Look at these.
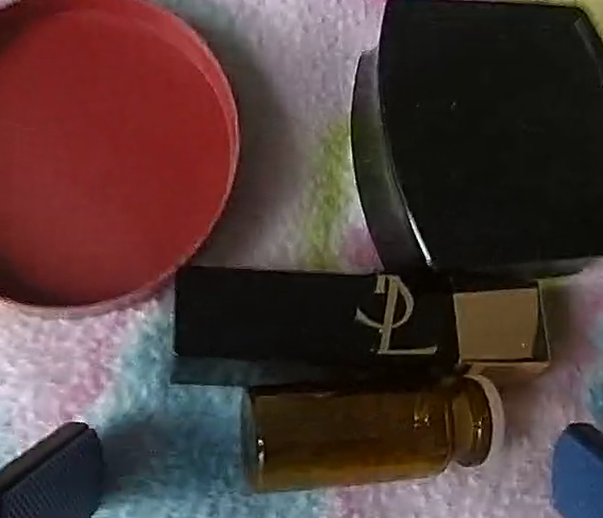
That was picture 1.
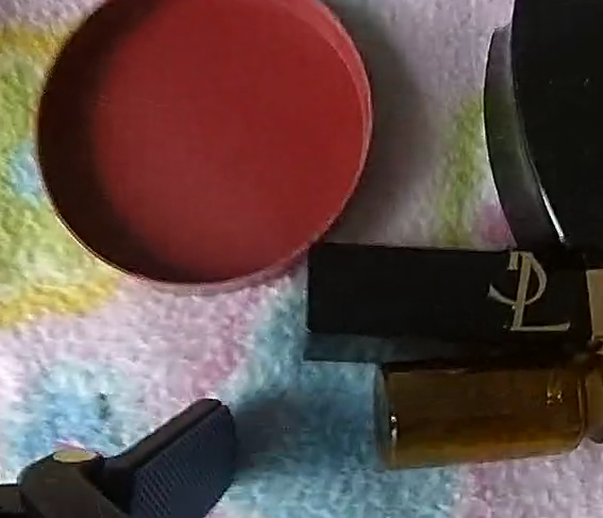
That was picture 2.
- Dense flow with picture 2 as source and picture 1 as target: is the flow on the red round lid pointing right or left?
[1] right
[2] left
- 2
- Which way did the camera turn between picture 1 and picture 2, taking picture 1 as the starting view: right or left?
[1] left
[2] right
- 1
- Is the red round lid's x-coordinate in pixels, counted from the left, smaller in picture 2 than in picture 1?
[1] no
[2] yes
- 1
